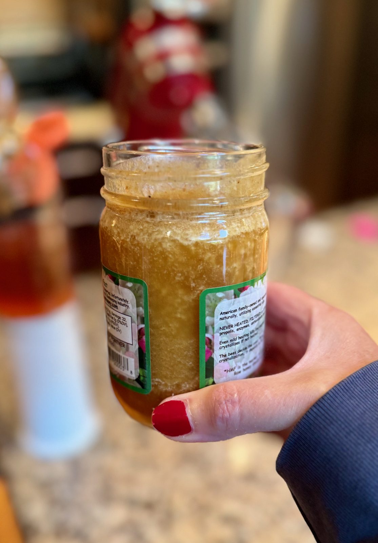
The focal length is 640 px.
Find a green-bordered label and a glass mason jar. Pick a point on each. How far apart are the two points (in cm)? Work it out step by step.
Green-bordered label: pixel (127, 330), depth ≈ 27.6 cm
Glass mason jar: pixel (182, 266), depth ≈ 26.3 cm
Gap across the image ≈ 3.6 cm
Depth gap = 27.6 - 26.3 = 1.3 cm
Distance = √(gap across the image² + depth gap²) = √(3.6² + 1.3²) = 3.8 cm
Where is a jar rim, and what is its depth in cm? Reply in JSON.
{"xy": [182, 148], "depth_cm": 32.3}
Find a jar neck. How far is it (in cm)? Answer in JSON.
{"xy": [185, 203], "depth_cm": 26.3}
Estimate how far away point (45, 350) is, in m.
0.48
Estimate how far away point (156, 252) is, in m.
0.26
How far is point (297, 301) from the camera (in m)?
0.34
